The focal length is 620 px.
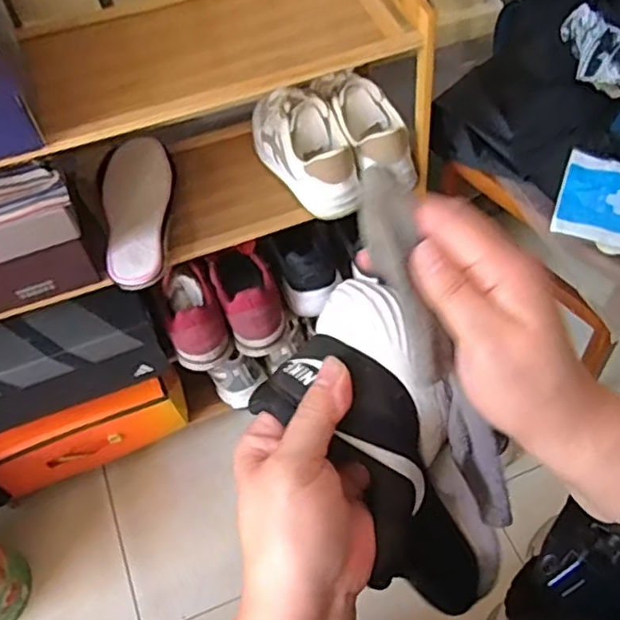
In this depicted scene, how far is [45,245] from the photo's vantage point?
77.2cm

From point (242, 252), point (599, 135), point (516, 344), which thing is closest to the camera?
point (516, 344)

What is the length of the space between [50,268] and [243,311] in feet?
0.80

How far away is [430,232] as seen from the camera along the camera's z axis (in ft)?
1.00

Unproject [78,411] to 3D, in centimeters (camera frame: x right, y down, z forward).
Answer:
(-35.7, 16.9, 101.6)

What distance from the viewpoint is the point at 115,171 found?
90.9 cm

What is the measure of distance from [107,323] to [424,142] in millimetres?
483

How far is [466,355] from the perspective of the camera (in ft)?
0.94

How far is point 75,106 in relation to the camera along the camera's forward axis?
78.0 cm

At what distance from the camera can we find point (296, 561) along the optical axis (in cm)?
26.9

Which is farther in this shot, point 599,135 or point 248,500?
point 599,135

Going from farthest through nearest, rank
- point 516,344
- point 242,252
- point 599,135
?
point 242,252, point 599,135, point 516,344

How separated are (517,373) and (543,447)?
43 millimetres

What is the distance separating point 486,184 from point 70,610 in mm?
917

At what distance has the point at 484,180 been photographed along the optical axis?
0.88m

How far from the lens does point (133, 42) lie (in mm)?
842

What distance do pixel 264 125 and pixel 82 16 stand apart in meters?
0.24

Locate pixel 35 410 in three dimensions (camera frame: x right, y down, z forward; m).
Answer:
(-0.408, 0.161, 0.986)

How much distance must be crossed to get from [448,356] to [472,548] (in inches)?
6.41

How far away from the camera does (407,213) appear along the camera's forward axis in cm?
30.5

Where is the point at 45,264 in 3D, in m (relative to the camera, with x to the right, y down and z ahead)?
(-0.303, -0.045, 0.789)

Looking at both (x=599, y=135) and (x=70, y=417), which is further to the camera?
(x=70, y=417)
